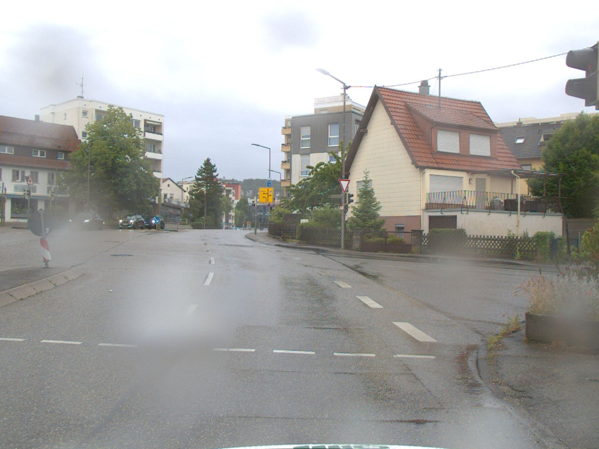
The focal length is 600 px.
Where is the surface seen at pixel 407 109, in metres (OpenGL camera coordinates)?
(6.36, 6.44, -35.40)

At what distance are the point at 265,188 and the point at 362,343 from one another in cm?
5511

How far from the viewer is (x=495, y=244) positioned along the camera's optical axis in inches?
1034

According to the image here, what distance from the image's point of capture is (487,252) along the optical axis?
27.4m

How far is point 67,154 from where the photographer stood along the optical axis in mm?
78529

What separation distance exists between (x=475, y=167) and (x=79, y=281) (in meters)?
26.2

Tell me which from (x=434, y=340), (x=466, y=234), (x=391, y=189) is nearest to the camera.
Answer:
(x=434, y=340)

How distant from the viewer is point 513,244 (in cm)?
2586

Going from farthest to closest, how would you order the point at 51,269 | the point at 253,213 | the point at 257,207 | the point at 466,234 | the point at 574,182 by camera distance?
1. the point at 253,213
2. the point at 257,207
3. the point at 574,182
4. the point at 466,234
5. the point at 51,269

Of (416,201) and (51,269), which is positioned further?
(416,201)

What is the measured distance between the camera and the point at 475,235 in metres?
26.9

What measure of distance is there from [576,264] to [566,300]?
2.30 feet

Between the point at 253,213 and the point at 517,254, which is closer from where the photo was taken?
the point at 517,254

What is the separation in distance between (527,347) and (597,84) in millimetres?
2982

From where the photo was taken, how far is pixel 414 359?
6.84 m

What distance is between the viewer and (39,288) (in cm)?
1159

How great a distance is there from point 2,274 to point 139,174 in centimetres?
6129

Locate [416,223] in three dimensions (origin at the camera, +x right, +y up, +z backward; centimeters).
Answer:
(640, 2, -3296)

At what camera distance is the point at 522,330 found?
8.05 meters

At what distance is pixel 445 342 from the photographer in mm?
7824

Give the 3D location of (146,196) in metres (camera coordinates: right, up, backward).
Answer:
(-19.22, 3.32, -76.25)

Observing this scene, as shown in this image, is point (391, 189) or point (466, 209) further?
point (391, 189)

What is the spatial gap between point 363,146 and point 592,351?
31.6m
